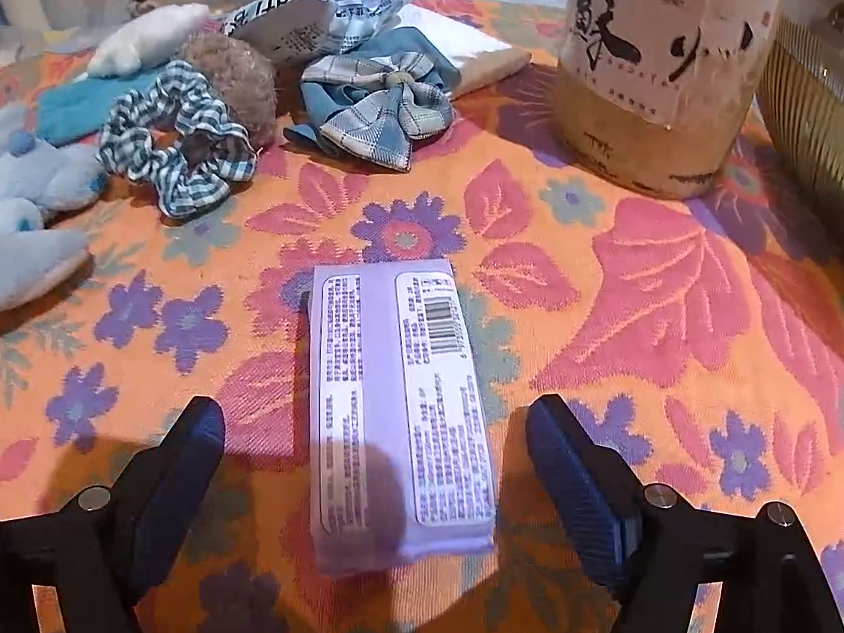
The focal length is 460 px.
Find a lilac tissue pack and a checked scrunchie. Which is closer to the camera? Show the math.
Lilac tissue pack: pixel (405, 408), depth ≈ 10.0 cm
Checked scrunchie: pixel (180, 147), depth ≈ 17.1 cm
Compare the depths: 10.0 < 17.1
Closer to the camera: lilac tissue pack
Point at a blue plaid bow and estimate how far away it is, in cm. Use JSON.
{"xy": [382, 109], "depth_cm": 18.6}
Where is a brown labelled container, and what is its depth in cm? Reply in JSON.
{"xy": [667, 49], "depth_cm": 12.4}
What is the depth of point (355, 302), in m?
0.122
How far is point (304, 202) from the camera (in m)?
0.177
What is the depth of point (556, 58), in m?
0.251
